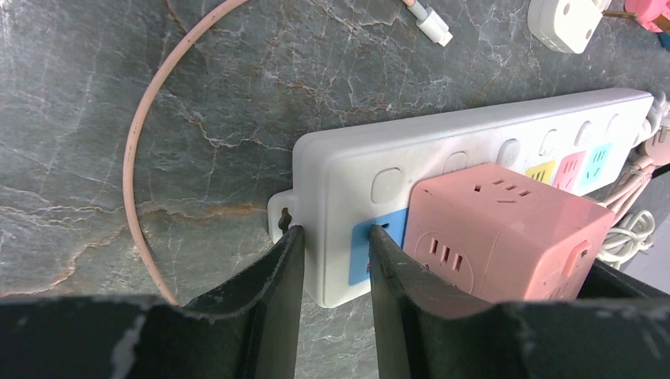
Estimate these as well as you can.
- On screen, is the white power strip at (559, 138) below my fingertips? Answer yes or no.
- No.
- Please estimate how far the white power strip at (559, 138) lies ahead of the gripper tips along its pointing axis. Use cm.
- Around 7.3 centimeters forward.
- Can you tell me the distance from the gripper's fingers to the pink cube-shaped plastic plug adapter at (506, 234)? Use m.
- 0.067 meters away.
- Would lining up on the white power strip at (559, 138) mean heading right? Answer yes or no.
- yes
